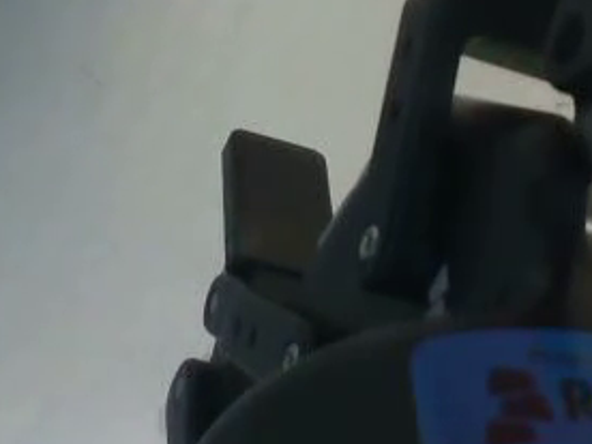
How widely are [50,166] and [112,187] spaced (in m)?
0.023

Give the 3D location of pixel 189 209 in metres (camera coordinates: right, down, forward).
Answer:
(-0.035, -0.004, 0.430)

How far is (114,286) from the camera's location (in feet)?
1.493

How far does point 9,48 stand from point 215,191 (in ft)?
0.303

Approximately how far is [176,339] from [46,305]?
0.178ft

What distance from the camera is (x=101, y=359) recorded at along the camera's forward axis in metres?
0.489

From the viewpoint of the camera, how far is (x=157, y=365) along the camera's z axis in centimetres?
49.7

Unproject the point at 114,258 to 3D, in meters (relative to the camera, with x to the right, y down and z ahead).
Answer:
(-0.062, 0.013, 0.443)

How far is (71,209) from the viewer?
41.9cm

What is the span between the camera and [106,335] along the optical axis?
47.7cm

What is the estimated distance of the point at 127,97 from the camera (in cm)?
38.4

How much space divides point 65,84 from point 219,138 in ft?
0.178

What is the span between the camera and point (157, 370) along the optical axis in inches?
19.68

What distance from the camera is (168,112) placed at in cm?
39.2

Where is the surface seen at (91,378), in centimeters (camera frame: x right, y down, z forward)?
(-7.8, 6.0, 49.8)

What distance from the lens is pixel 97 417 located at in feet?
1.701
